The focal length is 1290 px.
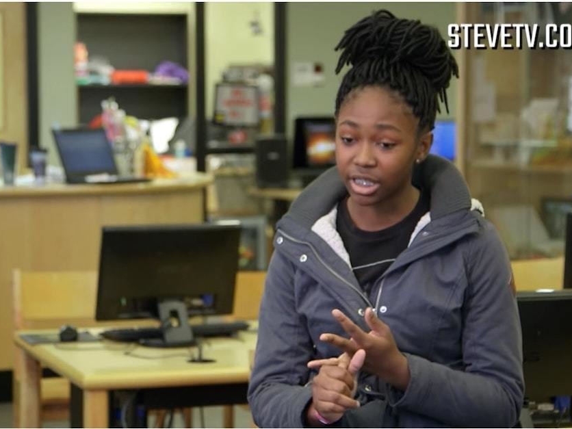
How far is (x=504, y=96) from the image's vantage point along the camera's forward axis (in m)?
5.90

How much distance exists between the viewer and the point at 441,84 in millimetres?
2012

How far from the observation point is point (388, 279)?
197cm

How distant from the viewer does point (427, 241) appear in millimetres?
1951

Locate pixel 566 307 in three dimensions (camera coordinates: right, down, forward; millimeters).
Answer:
(577, 192, 2672)

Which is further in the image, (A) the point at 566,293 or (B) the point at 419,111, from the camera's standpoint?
(A) the point at 566,293

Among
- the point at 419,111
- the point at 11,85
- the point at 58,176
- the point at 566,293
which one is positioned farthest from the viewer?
the point at 11,85

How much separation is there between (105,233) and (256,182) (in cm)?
556

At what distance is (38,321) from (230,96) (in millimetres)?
4944

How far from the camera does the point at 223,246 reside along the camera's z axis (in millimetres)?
4067

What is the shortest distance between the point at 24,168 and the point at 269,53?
2067mm

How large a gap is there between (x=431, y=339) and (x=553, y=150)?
3904 millimetres

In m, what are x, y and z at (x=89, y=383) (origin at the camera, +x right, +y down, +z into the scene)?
(-0.53, 0.45, 3.44)

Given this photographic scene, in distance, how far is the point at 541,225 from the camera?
19.2 feet

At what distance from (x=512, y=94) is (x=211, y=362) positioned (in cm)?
266

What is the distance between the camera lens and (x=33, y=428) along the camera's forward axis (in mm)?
4115

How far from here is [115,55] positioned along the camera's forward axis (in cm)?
1059

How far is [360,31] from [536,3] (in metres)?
3.78

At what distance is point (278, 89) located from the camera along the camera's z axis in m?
9.67

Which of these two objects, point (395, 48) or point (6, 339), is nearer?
point (395, 48)

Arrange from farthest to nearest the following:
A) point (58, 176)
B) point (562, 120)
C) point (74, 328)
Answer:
point (58, 176) > point (562, 120) > point (74, 328)

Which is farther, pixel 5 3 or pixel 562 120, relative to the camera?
pixel 5 3

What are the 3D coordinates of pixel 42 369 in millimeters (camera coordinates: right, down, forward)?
(-841, 533, 4431)
